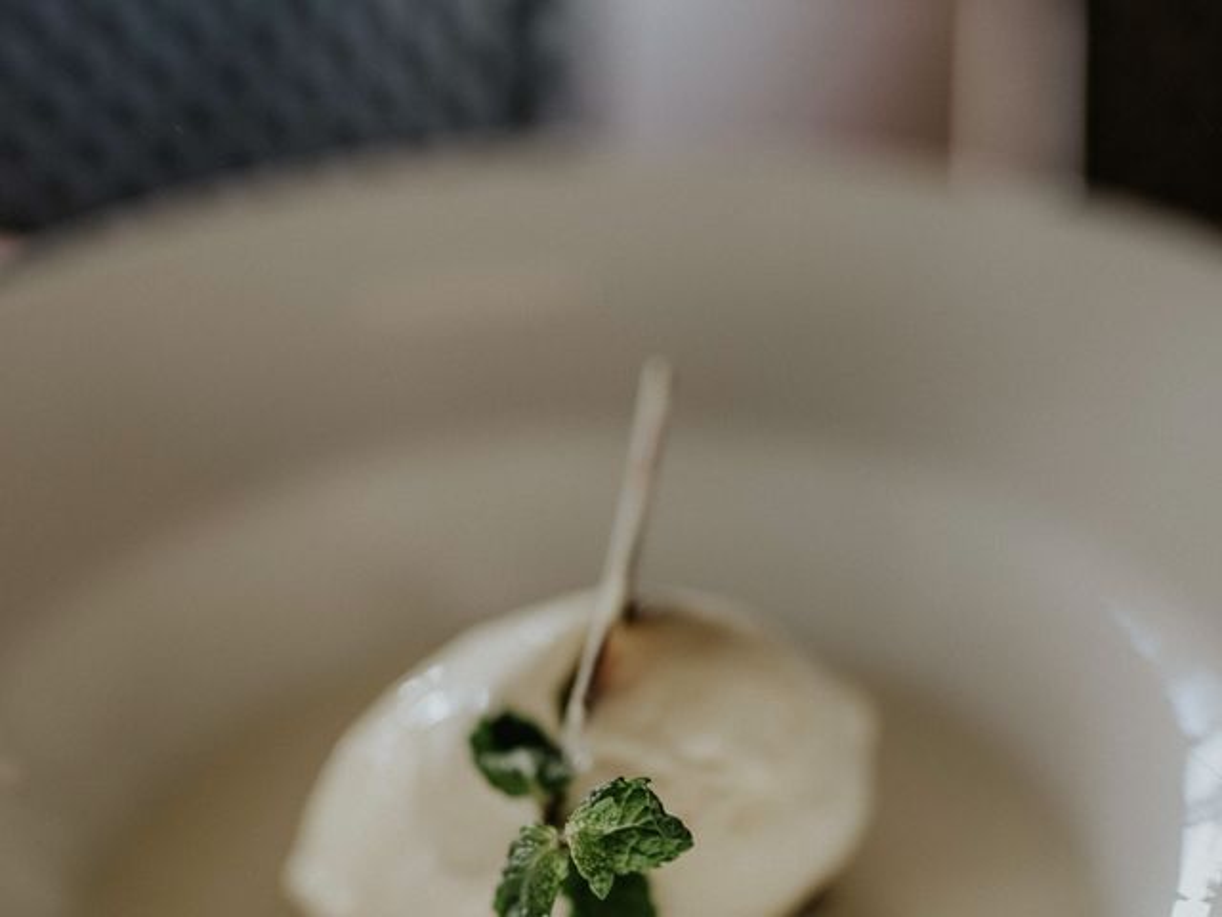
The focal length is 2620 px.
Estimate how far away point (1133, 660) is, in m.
0.350
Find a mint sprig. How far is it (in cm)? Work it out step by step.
Pixel: (623, 833)
Edge pixels: (569, 853), (673, 816)
Size in pixels = √((673 − 569)² + (853 − 816)²) = 110 px
Physical size ≈ 1.2 cm
Depth = focal length × physical size ÷ size in pixels = 2620 × 1.2 ÷ 110 = 28.6 cm
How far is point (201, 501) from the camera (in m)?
0.380
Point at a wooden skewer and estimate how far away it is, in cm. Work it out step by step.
Pixel: (623, 541)
Edge pixels: (569, 759), (665, 362)
Size in pixels = √((665 − 569)² + (759 − 362)²) = 408 px
Physical size ≈ 5.3 cm
Depth = focal length × physical size ÷ size in pixels = 2620 × 5.3 ÷ 408 = 34.0 cm
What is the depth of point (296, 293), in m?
0.402
